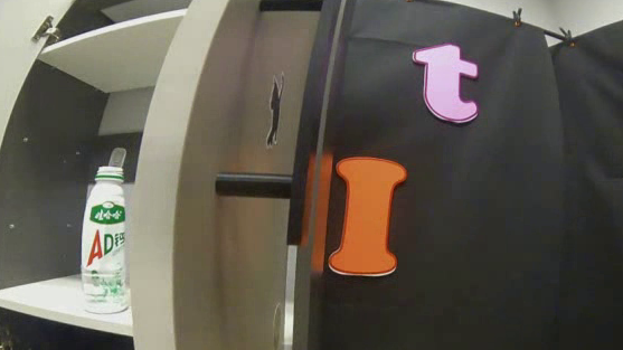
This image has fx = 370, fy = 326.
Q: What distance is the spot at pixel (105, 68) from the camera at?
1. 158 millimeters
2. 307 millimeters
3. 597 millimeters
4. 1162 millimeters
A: 3
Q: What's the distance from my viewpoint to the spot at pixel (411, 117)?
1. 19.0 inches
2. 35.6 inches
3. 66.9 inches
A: 2
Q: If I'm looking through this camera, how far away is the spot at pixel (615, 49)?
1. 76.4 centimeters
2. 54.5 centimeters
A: 1
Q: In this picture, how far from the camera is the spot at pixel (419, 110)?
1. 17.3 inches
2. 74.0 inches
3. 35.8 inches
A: 3
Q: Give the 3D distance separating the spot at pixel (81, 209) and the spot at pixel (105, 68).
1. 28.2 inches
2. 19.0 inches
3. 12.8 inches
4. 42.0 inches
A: 3
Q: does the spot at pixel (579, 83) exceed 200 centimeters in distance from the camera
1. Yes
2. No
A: 2
